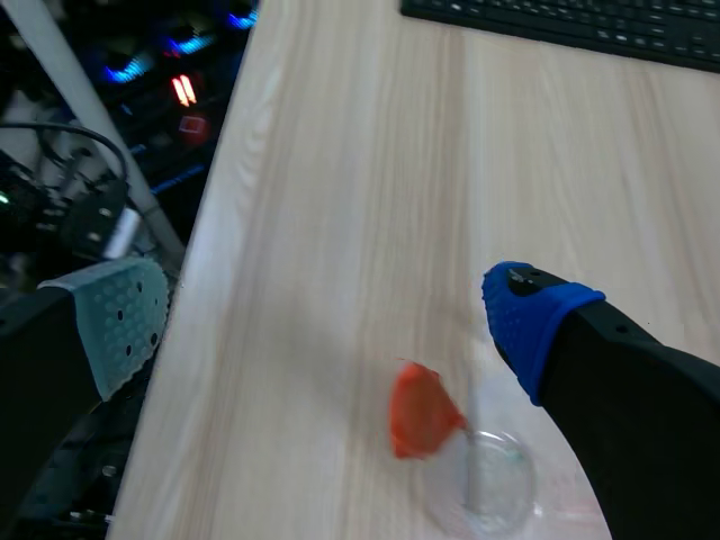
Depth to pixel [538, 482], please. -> 263 millimetres
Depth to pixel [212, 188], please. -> 333 millimetres
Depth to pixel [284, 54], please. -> 400 millimetres
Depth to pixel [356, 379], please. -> 281 millimetres
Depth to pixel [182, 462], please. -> 253 millimetres
